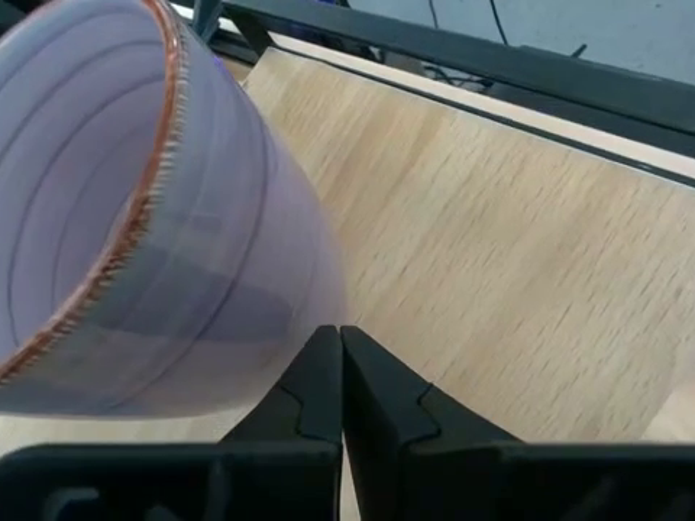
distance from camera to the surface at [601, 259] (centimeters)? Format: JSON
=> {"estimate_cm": 14.1}
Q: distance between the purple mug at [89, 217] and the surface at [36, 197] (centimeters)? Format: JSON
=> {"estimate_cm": 1.5}
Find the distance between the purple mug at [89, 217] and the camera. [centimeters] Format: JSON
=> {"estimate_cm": 13.2}
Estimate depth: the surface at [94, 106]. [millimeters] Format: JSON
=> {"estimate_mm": 118}
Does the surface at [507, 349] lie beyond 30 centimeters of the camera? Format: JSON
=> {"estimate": false}
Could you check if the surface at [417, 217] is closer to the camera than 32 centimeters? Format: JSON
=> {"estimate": true}
